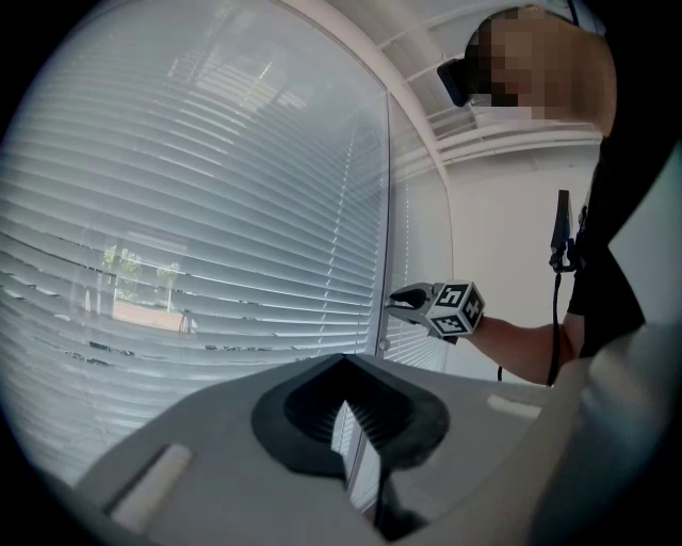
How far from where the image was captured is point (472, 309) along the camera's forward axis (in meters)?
0.221

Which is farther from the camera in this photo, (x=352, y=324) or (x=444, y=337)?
(x=352, y=324)

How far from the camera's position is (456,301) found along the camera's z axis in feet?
0.741

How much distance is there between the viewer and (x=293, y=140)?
0.264 meters

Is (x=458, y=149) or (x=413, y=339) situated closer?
(x=413, y=339)

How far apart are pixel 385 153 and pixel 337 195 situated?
15.31 inches

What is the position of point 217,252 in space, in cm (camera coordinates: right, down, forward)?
(-16.8, -2.6, 18.3)

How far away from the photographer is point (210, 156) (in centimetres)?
16.2

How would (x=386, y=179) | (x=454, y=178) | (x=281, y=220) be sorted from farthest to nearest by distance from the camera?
(x=454, y=178) > (x=386, y=179) > (x=281, y=220)

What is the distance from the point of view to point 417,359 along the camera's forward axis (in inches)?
25.32

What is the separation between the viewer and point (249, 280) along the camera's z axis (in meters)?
0.214

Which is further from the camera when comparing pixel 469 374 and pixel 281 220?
pixel 469 374

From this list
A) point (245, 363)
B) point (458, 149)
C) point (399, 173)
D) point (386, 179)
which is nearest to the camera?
point (245, 363)

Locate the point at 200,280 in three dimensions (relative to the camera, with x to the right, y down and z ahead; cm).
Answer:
(-18.2, 1.2, 16.6)

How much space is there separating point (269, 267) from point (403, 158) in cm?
80.3

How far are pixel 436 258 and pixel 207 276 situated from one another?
1.037m

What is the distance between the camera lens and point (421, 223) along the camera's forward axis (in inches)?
29.08

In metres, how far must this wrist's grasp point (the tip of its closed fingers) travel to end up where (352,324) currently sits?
0.259

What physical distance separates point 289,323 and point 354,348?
184 mm

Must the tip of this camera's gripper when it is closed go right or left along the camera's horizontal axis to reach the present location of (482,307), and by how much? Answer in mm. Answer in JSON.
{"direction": "right", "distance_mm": 237}

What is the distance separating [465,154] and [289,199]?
2.230 m

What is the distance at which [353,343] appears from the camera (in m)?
0.359

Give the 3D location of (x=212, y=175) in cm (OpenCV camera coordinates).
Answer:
(-18.5, -13.6, 17.0)

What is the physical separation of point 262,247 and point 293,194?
0.115m

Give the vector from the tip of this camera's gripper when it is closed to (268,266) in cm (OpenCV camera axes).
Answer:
(-12.5, -6.2, 12.5)

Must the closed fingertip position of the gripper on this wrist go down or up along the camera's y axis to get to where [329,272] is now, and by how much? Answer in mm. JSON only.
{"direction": "up", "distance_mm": 52}

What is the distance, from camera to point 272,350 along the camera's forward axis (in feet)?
0.751
